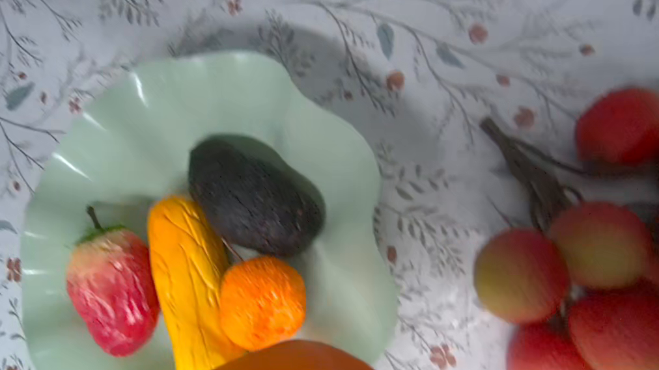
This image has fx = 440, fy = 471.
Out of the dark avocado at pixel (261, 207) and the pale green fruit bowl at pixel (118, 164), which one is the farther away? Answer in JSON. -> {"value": "pale green fruit bowl"}
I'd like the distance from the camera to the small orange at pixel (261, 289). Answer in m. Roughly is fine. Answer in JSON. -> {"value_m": 0.24}
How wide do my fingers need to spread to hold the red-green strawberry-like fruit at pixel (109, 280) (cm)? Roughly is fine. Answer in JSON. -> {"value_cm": 5}
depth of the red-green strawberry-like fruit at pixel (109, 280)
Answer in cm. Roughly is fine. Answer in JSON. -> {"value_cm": 25}
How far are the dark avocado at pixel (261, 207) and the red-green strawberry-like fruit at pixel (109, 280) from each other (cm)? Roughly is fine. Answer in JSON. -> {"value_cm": 10}
